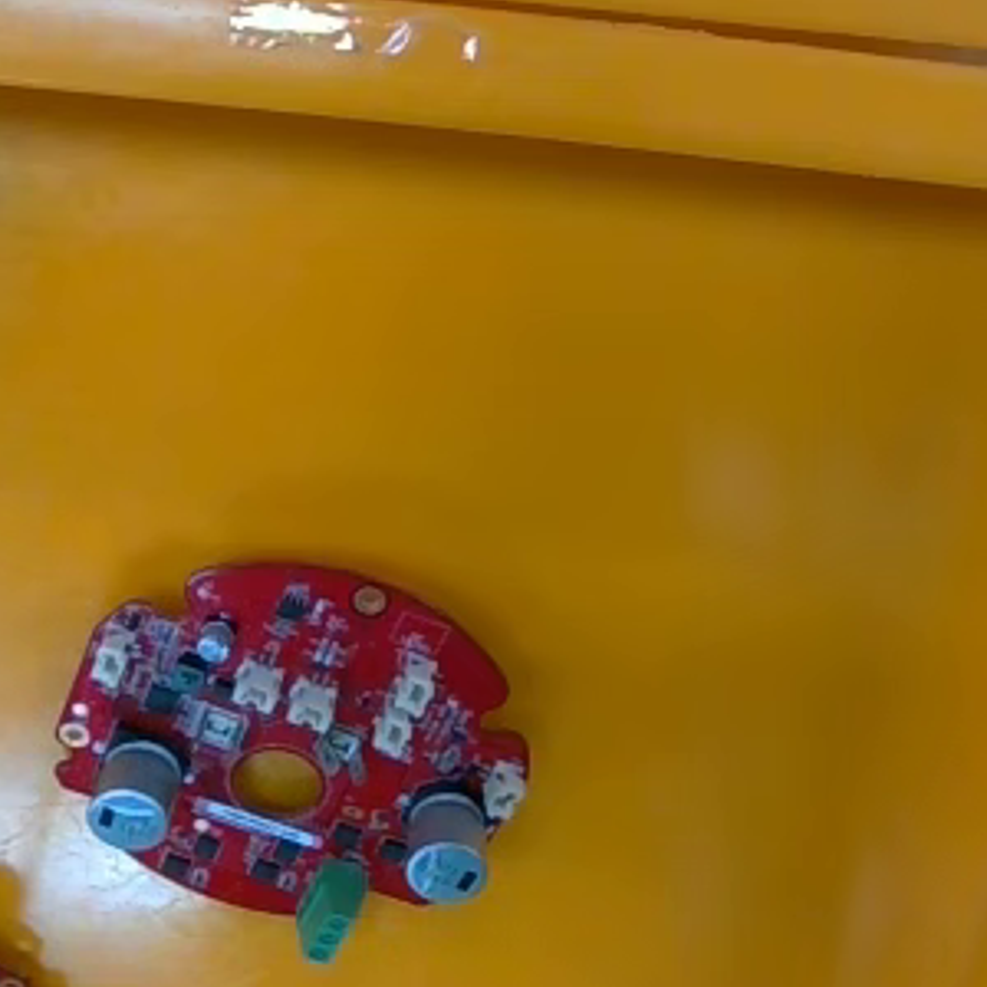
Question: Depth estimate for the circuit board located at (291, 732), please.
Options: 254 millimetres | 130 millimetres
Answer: 254 millimetres

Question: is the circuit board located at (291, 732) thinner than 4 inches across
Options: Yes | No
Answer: Yes

